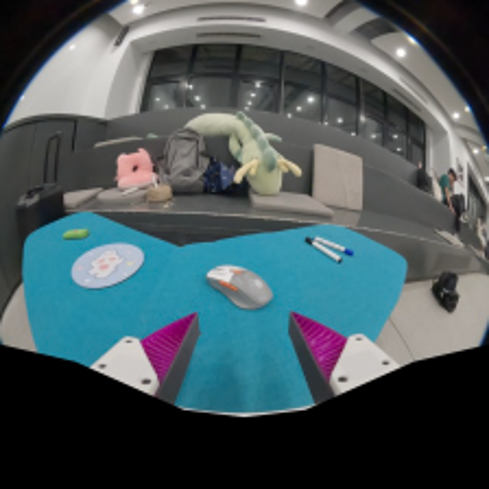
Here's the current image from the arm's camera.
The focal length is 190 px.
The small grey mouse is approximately 6 centimetres in width.
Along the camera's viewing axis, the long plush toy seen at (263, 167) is 99 centimetres out.
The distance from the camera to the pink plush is 113 centimetres.
